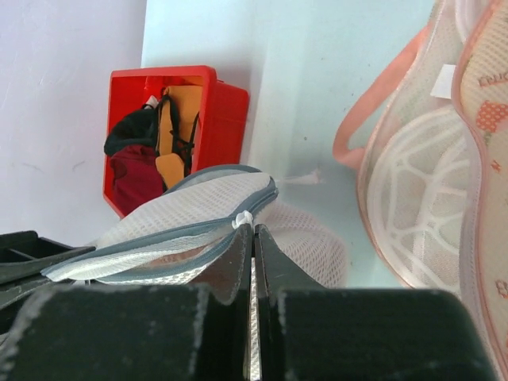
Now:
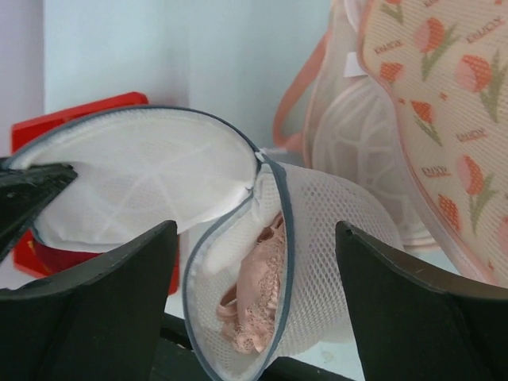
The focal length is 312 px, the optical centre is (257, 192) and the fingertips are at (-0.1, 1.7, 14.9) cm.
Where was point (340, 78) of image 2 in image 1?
[425, 94]
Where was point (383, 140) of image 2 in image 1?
[460, 182]
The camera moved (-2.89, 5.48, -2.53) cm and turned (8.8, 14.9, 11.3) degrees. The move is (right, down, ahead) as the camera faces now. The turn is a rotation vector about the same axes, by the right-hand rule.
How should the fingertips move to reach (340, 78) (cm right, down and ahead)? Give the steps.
In image 1: (425, 94)
Lens distortion: small
With the camera's turn undone = (425, 94) rotated by (-8.8, -14.9, -11.3) degrees = (313, 131)
Shift in y = 131 − 78 = 53 px
Pixels from centre = 131 − 192 = -61 px
Depth = (focal length × move down − pixels from centre × move ahead) ÷ shift = (312 × 5.48 − (-61) × (-2.53)) ÷ 53 = (1709.76 − 154.33) ÷ 53 = 1555.43 ÷ 53 = 29.3 cm
Right of the camera ≈ 7.9 cm
Down from the camera ≈ -10.9 cm
Offset = (right, down, depth) − fingertips = (7.9, -10.9, 29.3) − (-0.1, 1.7, 14.9) = (8.0, -12.6, 14.4) cm
Would the fingertips close on that exact spot? no
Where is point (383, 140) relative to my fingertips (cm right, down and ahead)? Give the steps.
In image 1: (460, 182)
Lens distortion: small
With the camera's turn undone = (460, 182) rotated by (-8.8, -14.9, -11.3) degrees = (359, 201)
Shift in y = 201 − 140 = 61 px
Pixels from centre = 201 − 192 = 9 px
Depth = (focal length × move down − pixels from centre × move ahead) ÷ shift = (312 × 5.48 − 9 × (-2.53)) ÷ 61 = (1709.76 − (-22.77)) ÷ 61 = 1732.53 ÷ 61 = 28.4 cm
Right of the camera = (x − centre x) × depth ÷ focal length = (383 − 257) × 28.4 ÷ 312 = 11.5 cm
Down from the camera = (y − centre y) × depth ÷ focal length = (140 − 192) × 28.4 ÷ 312 = -4.7 cm
Offset = (right, down, depth) − fingertips = (11.5, -4.7, 28.4) − (-0.1, 1.7, 14.9) = (11.6, -6.4, 13.5) cm
Would the fingertips close on that exact spot? no
